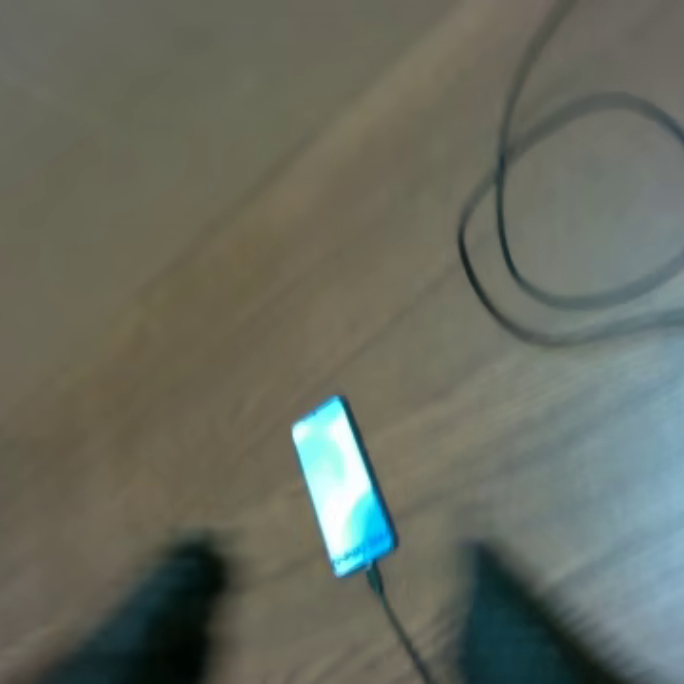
Measured end to end, the phone @ (337, 472) is approximately 157 millimetres.
